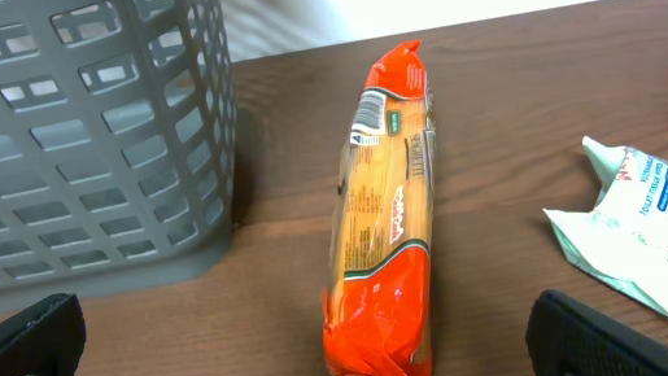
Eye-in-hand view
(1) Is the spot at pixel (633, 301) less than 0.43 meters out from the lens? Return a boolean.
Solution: true
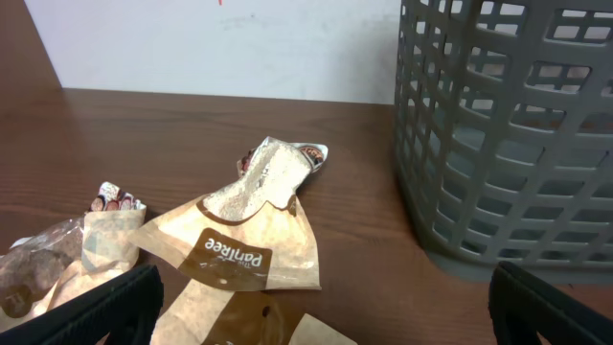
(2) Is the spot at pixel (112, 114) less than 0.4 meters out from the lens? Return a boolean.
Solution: false
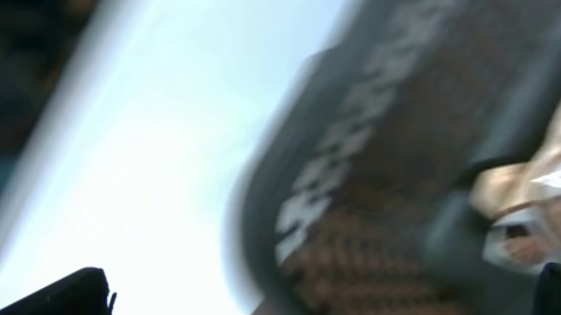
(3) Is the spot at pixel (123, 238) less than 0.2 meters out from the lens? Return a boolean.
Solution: false
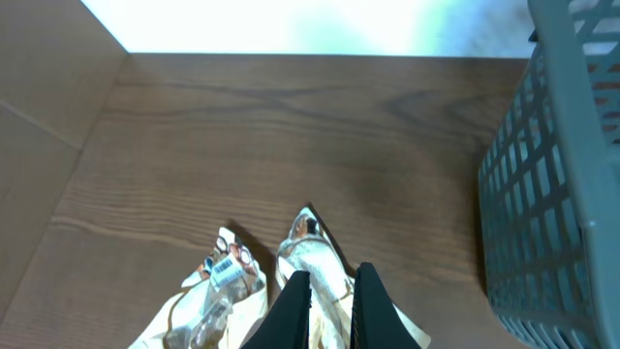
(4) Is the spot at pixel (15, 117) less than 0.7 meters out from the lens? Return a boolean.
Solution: true
